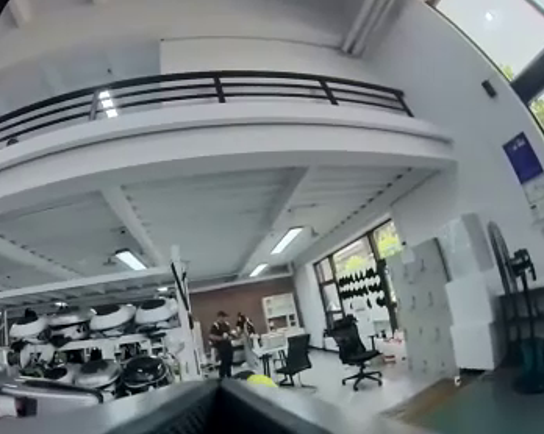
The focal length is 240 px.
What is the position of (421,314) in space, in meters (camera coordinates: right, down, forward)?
(2.030, 1.192, 2.774)

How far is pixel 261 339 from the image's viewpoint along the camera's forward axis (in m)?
3.921

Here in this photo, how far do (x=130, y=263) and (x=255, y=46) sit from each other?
3698mm

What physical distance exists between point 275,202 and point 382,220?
223.0cm

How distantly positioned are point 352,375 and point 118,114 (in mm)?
4910

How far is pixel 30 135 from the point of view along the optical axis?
1789mm

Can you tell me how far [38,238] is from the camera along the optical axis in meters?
2.256

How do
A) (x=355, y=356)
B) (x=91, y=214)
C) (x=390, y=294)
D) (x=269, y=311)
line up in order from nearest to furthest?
(x=91, y=214)
(x=355, y=356)
(x=390, y=294)
(x=269, y=311)

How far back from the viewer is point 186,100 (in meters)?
2.264

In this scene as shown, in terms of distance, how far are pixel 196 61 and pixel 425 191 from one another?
3.517m

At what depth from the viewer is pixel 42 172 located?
133.4 centimetres

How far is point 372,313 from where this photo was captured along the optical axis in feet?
15.017

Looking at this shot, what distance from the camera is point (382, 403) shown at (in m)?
2.182

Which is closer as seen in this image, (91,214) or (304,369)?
(91,214)

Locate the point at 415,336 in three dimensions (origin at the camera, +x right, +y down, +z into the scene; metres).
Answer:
(2.049, 1.540, 2.825)

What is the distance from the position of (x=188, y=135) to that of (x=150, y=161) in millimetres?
371

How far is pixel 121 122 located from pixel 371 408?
150.93 inches

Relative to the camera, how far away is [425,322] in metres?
2.691

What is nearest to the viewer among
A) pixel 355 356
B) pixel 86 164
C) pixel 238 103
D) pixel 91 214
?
pixel 86 164

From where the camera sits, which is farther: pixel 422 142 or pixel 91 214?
pixel 422 142

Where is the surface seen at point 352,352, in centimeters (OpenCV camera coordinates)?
(137.8, 210.6, 337.8)

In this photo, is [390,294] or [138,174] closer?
[138,174]

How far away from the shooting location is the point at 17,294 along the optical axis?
1.023m
